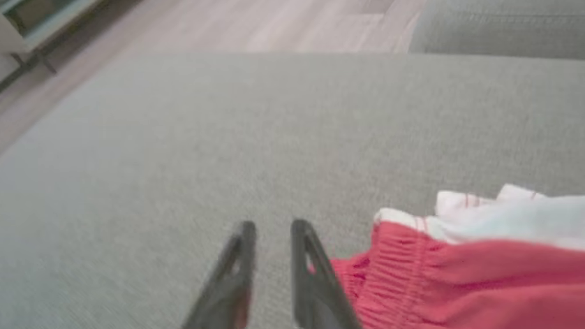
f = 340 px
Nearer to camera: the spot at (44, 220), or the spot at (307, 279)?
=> The spot at (307, 279).
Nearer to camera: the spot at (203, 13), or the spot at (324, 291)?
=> The spot at (324, 291).
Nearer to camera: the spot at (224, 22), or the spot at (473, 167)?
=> The spot at (473, 167).
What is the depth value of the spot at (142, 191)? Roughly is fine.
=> 26cm.
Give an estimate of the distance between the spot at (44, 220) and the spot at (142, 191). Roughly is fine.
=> 10cm.
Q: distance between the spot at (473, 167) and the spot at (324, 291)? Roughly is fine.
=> 15cm.
